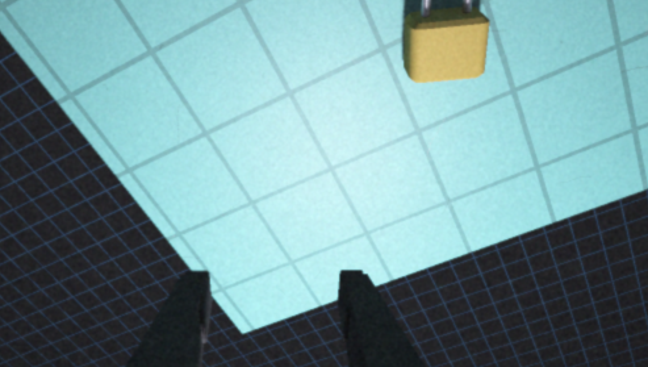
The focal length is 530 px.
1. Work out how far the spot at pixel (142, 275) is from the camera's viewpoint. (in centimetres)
128.1 centimetres.
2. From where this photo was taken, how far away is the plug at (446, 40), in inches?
9.9 inches.
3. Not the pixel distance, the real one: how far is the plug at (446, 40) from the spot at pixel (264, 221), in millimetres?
154 millimetres.
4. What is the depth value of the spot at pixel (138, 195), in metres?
0.318 metres.
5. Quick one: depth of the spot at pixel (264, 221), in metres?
0.333 metres.
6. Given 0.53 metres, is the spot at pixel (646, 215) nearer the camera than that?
No.
